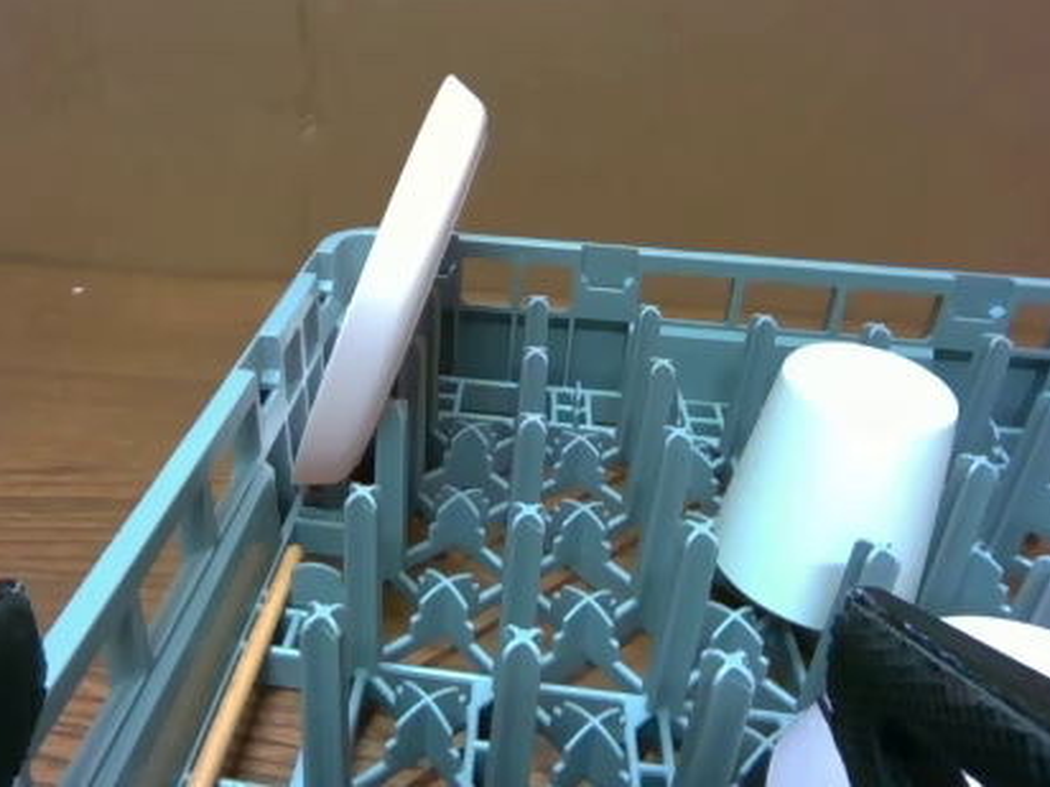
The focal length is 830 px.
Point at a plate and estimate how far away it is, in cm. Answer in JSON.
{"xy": [386, 276], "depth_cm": 27.0}
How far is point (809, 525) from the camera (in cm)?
27.9
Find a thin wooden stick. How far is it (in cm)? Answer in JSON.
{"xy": [248, 660], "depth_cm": 28.5}
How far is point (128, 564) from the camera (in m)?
0.214
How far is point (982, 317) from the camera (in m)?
0.420
